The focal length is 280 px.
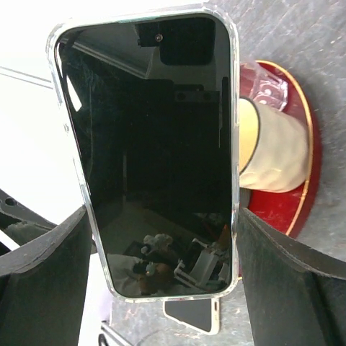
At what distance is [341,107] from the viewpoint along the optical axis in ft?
0.905

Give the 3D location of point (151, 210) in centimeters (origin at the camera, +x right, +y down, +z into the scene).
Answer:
(-1.1, 1.8, 14.0)

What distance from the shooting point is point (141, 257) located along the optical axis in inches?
6.10

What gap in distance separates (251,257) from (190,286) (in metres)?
0.058

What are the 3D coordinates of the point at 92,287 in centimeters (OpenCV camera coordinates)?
(-24.3, 34.8, 84.6)

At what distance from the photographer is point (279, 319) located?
9.0 cm

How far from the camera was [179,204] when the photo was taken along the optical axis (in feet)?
0.454

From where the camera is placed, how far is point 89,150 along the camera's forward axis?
0.127 m

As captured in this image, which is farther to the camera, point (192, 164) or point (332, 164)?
point (332, 164)

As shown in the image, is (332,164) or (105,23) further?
(332,164)

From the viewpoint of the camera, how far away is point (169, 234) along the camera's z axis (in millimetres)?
147

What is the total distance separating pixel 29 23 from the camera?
0.715m

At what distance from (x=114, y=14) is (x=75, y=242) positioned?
0.088 meters

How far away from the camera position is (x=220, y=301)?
38.2cm

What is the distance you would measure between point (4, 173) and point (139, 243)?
0.815m

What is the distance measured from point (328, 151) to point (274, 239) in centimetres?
22.3

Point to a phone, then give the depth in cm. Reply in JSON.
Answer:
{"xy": [151, 144], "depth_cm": 12.6}

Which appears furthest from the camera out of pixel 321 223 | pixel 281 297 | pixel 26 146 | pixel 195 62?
pixel 26 146
